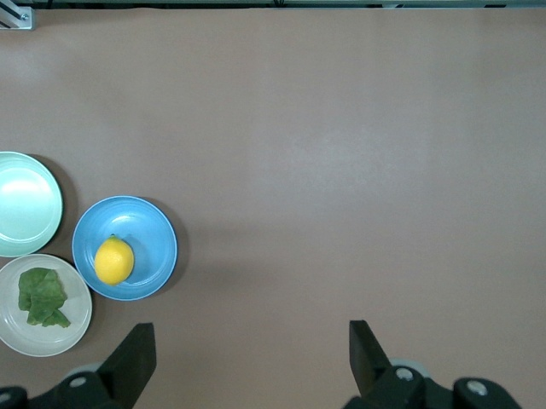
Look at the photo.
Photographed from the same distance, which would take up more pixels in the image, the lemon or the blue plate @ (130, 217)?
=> the blue plate
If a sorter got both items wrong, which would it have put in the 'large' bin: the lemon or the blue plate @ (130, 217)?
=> the lemon
